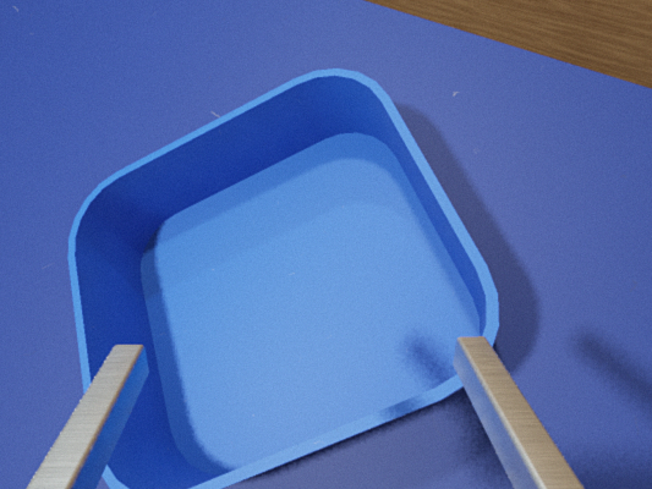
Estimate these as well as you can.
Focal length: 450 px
Which is closer to the hand's fingertips, point <11, 440> or the bin located at <274, 286>?
(A) the bin located at <274, 286> (B) point <11, 440>
(A) the bin located at <274, 286>
Work out how much the end effector should move sideways and vertically to point at point <637, 164>.
(A) right: 9 inches, up: 1 inch (B) left: 9 inches, up: 1 inch
(A) right: 9 inches, up: 1 inch
Point <213, 325>: still ahead of the fingertips after they advance 10 inches in the direction they face?
(A) No (B) Yes
(A) No
find the forward offset of point <637, 164> from the fingertips along the gripper's axis
(A) 7 inches (B) 4 inches (C) 12 inches (D) 21 inches
(A) 7 inches
which way to nudge the arm for point <213, 325>, left or right
(A) left (B) right
(A) left
